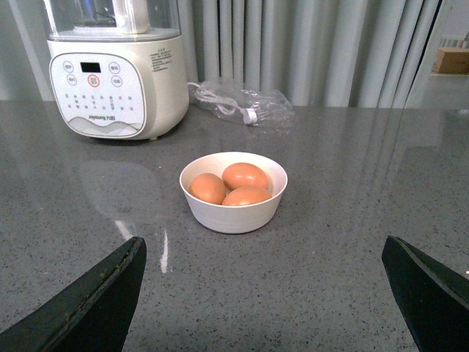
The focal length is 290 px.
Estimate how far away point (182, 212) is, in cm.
34.5
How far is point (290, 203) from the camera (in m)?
0.360
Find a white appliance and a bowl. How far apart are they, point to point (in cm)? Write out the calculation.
White appliance: pixel (118, 70), depth ~ 42.5 cm
Bowl: pixel (223, 219), depth ~ 29.1 cm
Offset in the image plane ~ 25.7 cm
Depth offset = 42.5 - 29.1 = 13.4 cm
Total distance = sqrt(offset in the image plane**2 + depth offset**2) = sqrt(25.7**2 + 13.4**2) = 29.0 cm
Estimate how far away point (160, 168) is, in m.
0.438
